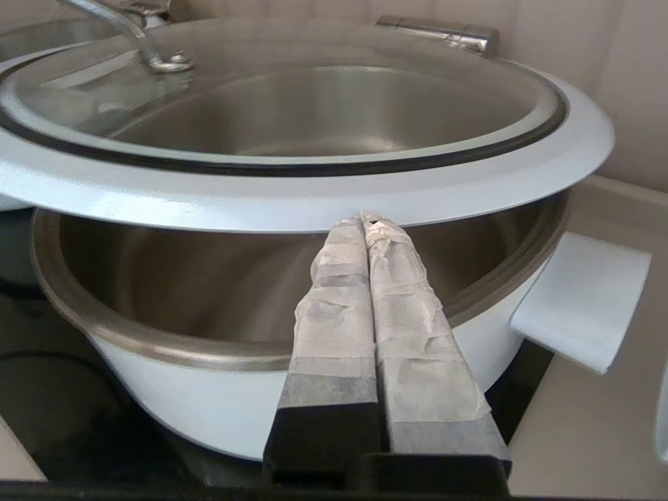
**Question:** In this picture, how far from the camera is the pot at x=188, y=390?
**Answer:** It's 20.4 centimeters away.

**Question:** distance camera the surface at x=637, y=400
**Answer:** Maybe 26.1 centimeters.

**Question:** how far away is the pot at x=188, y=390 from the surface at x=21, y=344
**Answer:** Around 21.8 centimeters.

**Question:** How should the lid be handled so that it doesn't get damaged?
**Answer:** Grip it firmly and lower it gently, since the clear part could crack if it is dropped.

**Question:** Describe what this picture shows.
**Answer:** A gripper with tape-wrapped fingers is at the rim of a clear lid with a white edge, which sits tilted over an open white pot with a metallic interior.

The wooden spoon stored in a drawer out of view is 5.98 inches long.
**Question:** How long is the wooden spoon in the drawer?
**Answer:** The wooden spoon is 5.98 inches long.

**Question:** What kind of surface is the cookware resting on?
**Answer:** A black stovetop

